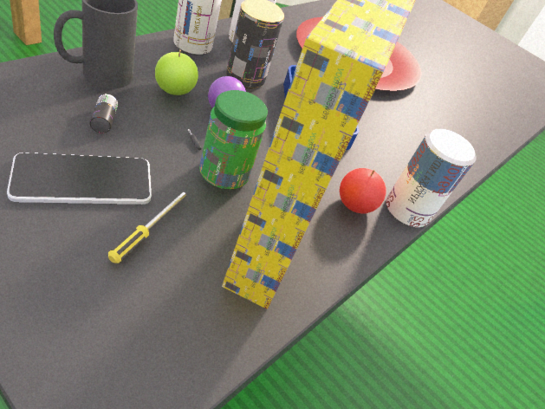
Comparing the can at [254, 42] and the spot at pixel [219, 110], the smaller distance from the camera belongs to the spot at pixel [219, 110].
The estimated distance from the can at [254, 42] to the mug at [104, 36] is 21 cm.
Out of the spot at pixel [377, 54] and the spot at pixel [325, 199], closest to the camera is the spot at pixel [377, 54].
The z-distance from the camera to the mug at [104, 36] is 62 cm.
